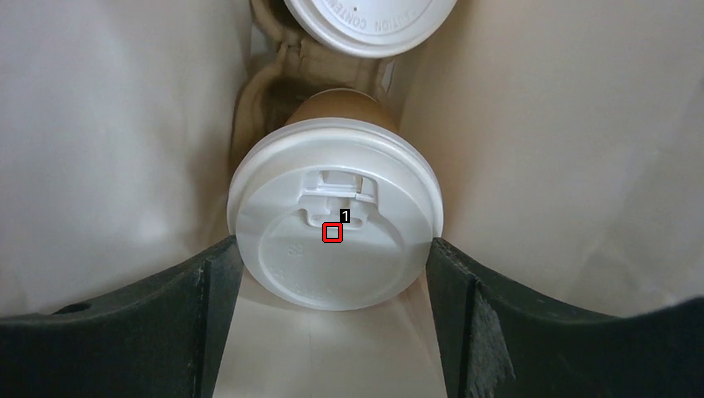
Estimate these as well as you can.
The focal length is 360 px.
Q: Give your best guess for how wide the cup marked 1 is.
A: Around 82 mm across.
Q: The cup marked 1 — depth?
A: Roughly 138 mm.
